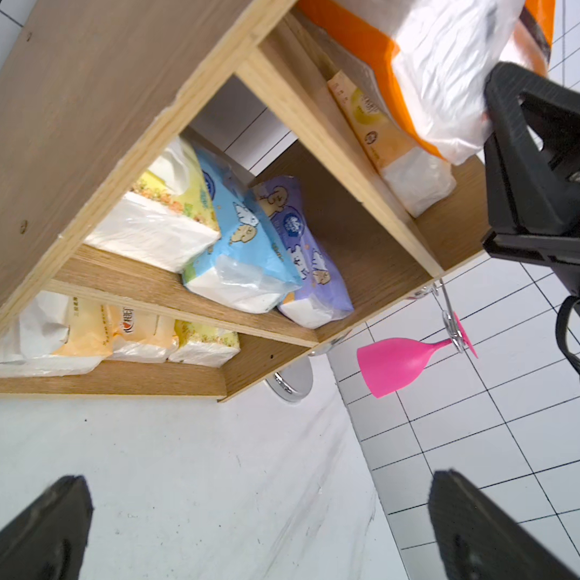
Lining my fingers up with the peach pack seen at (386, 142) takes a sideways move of 116 mm right.
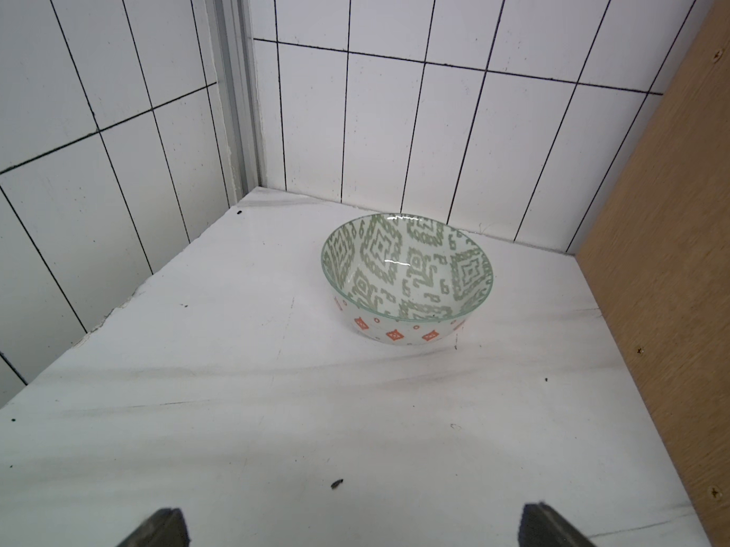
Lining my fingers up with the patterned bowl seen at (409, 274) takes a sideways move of 54 mm right.
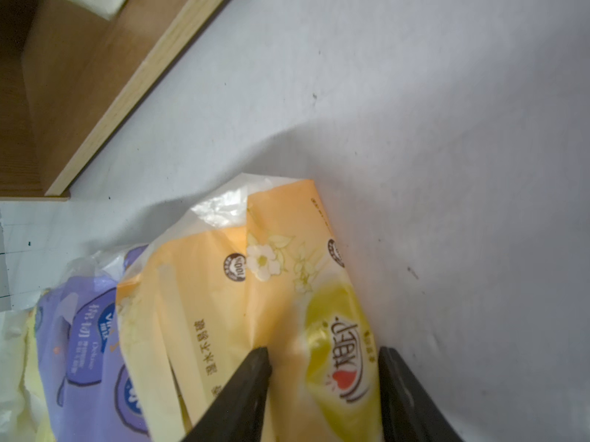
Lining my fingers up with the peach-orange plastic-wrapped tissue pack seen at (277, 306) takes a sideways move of 16 mm left.
